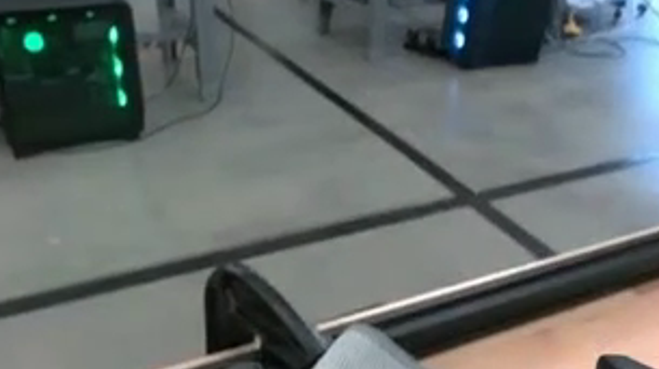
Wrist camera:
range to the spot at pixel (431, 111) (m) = 2.9
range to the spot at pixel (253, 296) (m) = 0.3
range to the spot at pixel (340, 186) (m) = 2.3
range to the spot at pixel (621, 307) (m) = 0.4
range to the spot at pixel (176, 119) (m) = 2.8
